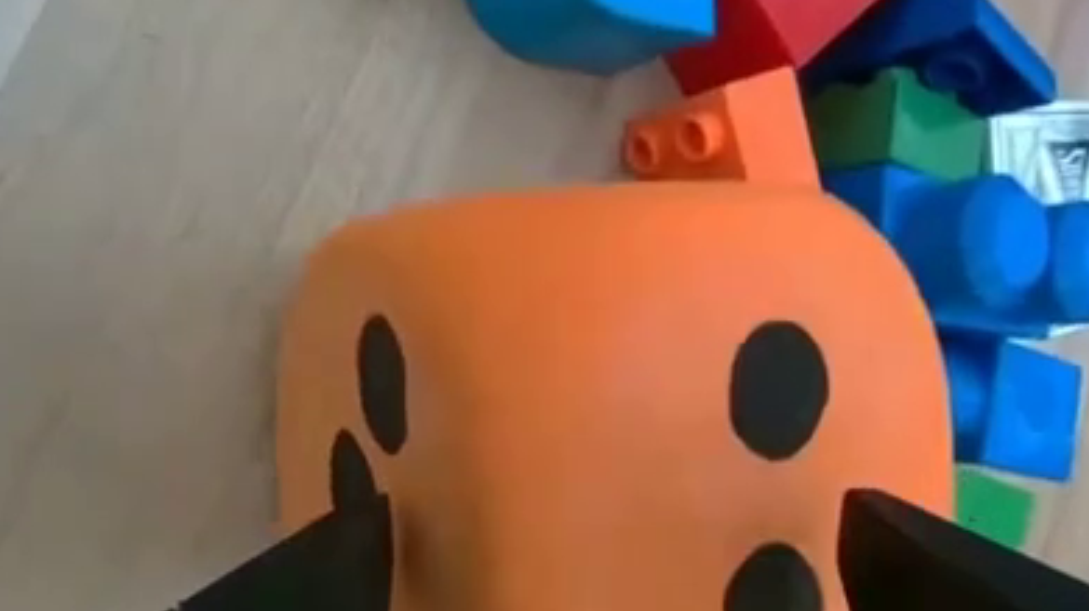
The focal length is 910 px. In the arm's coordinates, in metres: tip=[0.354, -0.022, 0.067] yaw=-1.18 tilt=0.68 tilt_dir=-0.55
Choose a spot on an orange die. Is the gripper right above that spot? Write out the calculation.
Orange die: pixel (607, 383)
Where the gripper would land: (613, 521)
Offset right in the picture ≈ -0.010 m
Offset up in the picture ≈ 0.016 m
Picture right, in the arm's axes = (cos(yaw), sin(yaw)) = (cos(-1.18), sin(-1.18)) = (0.381, -0.925)
Picture up, in the arm's axes = (-sin(yaw), cos(yaw)) = (0.925, 0.381)
Move = offset right · picture right + offset up · picture up = -0.010 · (0.381, -0.925) + 0.016 · (0.925, 0.381) = (0.011, 0.015) m
Target = tip + move = (0.354, -0.022) + (0.011, 0.015) = (0.365, -0.007) m
Distance to move = √(0.011² + 0.015²) = 0.019 m
Lined up (within 0.02 m)? 0.019 < 0.02, so yes
